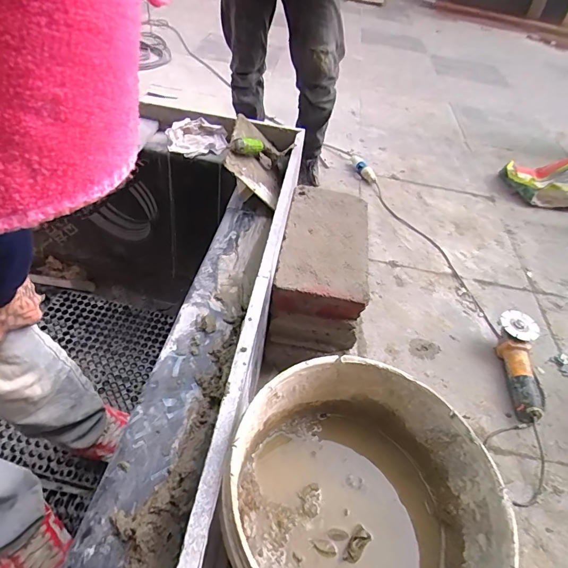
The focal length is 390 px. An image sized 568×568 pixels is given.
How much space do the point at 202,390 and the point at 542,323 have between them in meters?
1.207

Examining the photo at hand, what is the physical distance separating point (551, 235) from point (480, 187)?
1.273ft

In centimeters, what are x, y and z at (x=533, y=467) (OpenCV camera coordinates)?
(57.8, 42.4, 90.1)

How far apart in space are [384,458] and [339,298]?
312 millimetres

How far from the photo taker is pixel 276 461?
0.537m

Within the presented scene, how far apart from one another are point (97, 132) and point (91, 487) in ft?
3.246

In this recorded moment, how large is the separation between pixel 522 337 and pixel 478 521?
0.805 m

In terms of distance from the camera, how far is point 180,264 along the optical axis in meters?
1.215

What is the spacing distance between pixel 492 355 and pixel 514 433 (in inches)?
8.72

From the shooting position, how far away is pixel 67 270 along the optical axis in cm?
127.2

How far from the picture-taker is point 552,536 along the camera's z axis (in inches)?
31.43

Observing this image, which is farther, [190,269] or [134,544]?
[190,269]

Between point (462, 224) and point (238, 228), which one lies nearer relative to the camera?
point (238, 228)

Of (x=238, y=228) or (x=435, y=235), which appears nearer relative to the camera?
(x=238, y=228)

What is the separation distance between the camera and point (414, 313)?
121.7 cm

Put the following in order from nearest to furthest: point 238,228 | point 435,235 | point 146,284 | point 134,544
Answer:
point 134,544 < point 238,228 < point 146,284 < point 435,235

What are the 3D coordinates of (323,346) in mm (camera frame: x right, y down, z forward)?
(93, 146, 911)

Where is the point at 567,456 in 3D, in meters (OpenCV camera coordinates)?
(0.682, 0.416, 0.937)

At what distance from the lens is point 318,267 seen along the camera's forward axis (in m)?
0.828

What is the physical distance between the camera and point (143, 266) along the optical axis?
1.259m

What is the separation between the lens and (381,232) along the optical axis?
144.3cm

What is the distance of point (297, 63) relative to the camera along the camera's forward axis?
3.807ft

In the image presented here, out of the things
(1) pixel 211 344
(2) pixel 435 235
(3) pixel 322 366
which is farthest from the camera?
(2) pixel 435 235
